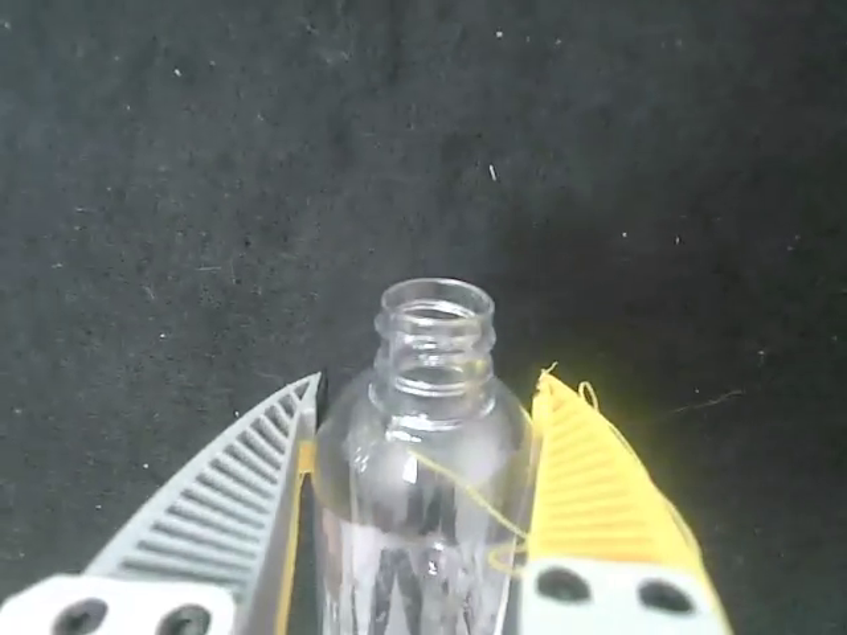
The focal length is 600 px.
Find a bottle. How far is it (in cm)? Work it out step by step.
Location: (425, 449)
Edge pixels: (316, 457), (531, 457)
Span in pixels = 531 - 316 = 215 px
Physical span ~ 3.7 cm
Depth = focal length * physical span / span in pixels = 600 * 3.7 / 215 = 10.3 cm
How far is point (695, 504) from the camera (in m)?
0.151
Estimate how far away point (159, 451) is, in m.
0.167
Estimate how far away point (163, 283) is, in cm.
15.1
